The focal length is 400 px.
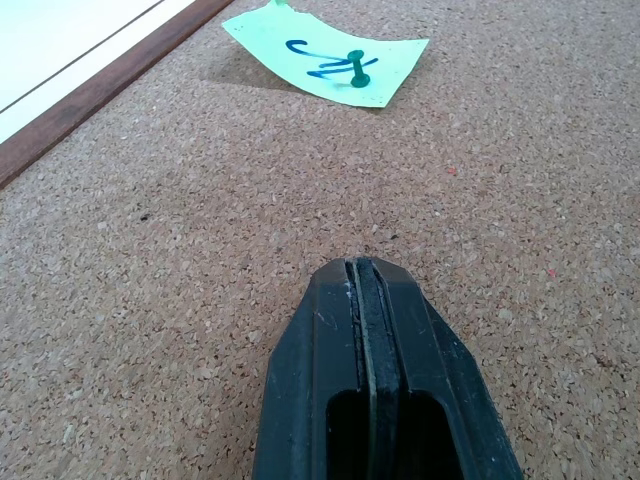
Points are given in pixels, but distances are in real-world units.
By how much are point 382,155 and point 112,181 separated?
3.79 inches

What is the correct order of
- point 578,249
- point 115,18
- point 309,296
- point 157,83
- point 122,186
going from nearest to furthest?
point 309,296 → point 578,249 → point 122,186 → point 157,83 → point 115,18

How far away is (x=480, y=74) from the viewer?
16.6 centimetres

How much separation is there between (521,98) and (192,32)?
16.4cm

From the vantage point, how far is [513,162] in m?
0.134

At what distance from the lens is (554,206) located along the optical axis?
0.122 meters

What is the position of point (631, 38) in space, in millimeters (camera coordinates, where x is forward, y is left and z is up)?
(178, -143, 95)

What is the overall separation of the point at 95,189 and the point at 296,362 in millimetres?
109

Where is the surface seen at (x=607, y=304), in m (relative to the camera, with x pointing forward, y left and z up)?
(0.101, -0.075, -0.016)

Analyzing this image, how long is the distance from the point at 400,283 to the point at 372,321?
0.014m

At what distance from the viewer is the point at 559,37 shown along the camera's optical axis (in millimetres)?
181

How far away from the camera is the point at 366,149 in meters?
0.141

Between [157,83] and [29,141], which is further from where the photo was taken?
[157,83]

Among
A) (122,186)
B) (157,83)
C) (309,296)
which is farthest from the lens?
(157,83)

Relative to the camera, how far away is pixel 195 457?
0.085 meters

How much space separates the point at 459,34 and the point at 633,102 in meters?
0.080

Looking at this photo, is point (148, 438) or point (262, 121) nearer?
point (148, 438)

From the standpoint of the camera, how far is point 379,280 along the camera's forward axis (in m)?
0.087

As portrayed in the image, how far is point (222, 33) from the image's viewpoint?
0.658 feet

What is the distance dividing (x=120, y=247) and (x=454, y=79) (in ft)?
0.475

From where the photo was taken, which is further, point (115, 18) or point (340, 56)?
point (115, 18)

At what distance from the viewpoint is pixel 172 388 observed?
94 mm

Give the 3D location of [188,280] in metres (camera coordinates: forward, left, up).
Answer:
(0.112, 0.038, -0.011)
